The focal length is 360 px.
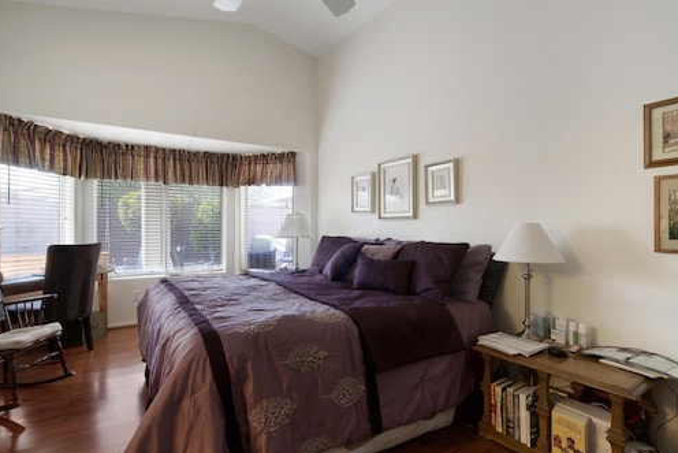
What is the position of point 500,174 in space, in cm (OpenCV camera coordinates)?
(111, -36, 255)

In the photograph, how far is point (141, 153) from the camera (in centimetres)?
408

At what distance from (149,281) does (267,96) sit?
8.54 feet

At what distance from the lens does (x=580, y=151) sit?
7.07 ft

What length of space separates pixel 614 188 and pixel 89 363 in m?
3.93

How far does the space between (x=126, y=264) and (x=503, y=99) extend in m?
4.27

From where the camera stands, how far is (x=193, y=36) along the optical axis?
3.72 metres

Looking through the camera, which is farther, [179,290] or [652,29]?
[179,290]

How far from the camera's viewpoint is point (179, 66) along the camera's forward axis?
3.66 metres

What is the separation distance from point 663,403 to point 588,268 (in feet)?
2.30

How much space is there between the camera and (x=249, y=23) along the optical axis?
4.00 meters

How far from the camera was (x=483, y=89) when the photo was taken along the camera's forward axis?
266 centimetres

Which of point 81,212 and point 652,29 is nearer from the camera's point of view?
point 652,29

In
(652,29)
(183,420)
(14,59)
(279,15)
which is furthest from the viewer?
(279,15)

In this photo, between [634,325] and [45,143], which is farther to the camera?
[45,143]

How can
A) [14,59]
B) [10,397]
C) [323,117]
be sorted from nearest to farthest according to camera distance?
1. [10,397]
2. [14,59]
3. [323,117]

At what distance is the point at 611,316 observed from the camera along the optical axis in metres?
2.03

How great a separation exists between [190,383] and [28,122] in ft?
11.1

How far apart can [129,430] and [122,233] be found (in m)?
2.81

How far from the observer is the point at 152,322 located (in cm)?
216

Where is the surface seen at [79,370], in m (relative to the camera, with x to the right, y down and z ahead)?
(-2.09, 1.15, 2.76)

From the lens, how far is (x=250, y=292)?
2.43 meters

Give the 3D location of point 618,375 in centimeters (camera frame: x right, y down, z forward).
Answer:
(124, 66, 168)
